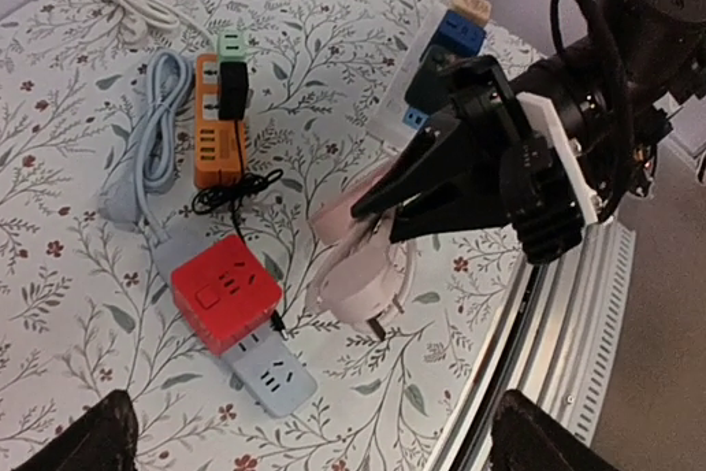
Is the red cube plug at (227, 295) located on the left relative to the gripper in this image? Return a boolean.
True
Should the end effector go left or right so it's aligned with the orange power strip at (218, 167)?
Left.
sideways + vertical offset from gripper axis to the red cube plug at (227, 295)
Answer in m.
Left by 0.059 meters; down by 0.112 meters.
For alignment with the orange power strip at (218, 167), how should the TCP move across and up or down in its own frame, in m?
Left by 0.090 meters; down by 0.079 meters.
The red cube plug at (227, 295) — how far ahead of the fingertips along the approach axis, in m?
0.185 meters.
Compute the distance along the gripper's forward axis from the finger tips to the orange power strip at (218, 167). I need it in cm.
33.0 centimeters.
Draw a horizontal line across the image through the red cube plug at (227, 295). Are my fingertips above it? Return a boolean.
False.
